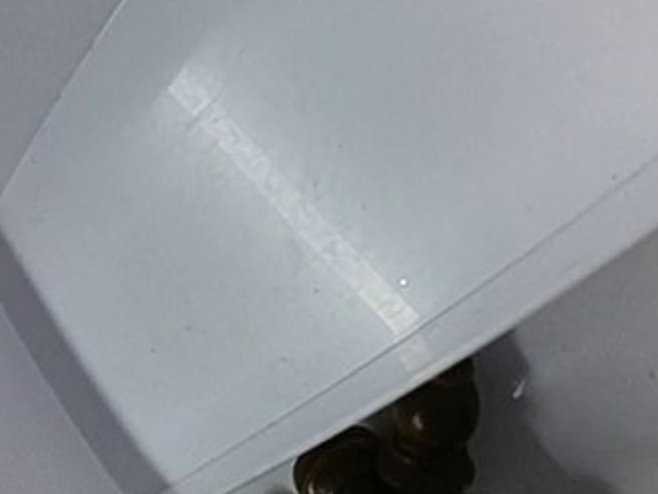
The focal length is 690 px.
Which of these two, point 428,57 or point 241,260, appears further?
point 241,260

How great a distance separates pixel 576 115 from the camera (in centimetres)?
8.2

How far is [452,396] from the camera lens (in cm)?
9.2

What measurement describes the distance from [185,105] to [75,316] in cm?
6.0

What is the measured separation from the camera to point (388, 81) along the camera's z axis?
0.094m

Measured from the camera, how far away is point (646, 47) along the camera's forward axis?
75 millimetres

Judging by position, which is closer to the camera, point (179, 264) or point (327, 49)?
point (327, 49)

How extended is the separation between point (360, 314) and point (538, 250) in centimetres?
3.1

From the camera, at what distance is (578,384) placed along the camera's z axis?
91 millimetres

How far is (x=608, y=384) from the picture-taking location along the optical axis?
0.291 feet

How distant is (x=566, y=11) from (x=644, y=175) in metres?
0.023

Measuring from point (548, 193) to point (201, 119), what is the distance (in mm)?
58

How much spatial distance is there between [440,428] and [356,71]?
0.052m

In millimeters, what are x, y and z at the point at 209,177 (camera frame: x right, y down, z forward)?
(-20, -12, 115)

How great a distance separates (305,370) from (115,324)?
0.047 metres

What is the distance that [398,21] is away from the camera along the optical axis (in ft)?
0.297

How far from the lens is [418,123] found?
9.3 centimetres

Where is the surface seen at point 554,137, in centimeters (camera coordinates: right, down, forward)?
(2.9, -1.4, 8.4)

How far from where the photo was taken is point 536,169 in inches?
3.41

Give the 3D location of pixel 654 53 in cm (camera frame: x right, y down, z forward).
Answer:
(4.0, -2.3, 7.5)
